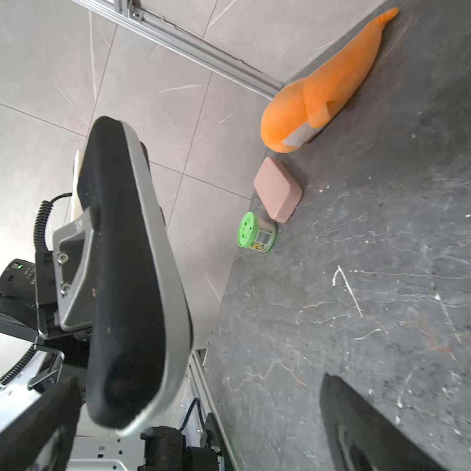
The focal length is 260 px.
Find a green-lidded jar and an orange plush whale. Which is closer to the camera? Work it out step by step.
Green-lidded jar: at (256, 236), depth ≈ 49.4 cm
Orange plush whale: at (308, 102), depth ≈ 39.8 cm
Depths: 39.8 < 49.4
Closer to the camera: orange plush whale
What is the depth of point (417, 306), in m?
0.239
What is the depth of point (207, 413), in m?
0.545
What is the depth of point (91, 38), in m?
0.628
